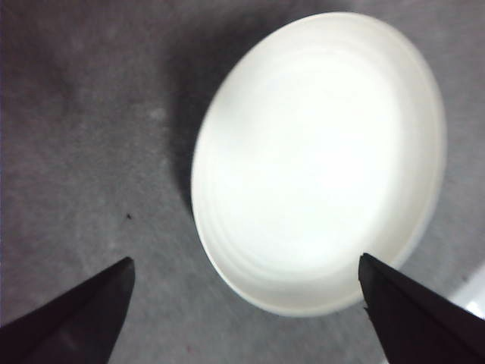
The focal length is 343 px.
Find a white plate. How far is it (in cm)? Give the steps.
Pixel: (318, 159)
Edges: (259, 307), (378, 21)
Size in pixels = √((378 - 259)² + (307 - 21)²) = 310 px
Real size ≈ 21.2 cm
Distance = focal length × real size / size in pixels = 343 × 21.2 / 310 = 23.5 cm
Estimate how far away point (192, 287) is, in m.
0.25
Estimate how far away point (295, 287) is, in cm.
26.5
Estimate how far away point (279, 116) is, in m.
0.23
